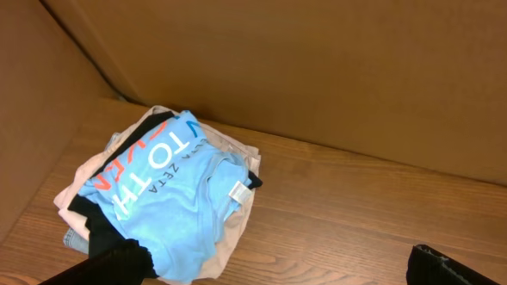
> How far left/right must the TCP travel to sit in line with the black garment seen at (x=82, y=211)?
11.5 inches left
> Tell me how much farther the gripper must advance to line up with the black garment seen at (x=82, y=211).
10.5 inches
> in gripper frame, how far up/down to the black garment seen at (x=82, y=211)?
7.4 inches down
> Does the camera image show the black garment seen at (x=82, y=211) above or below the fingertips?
above
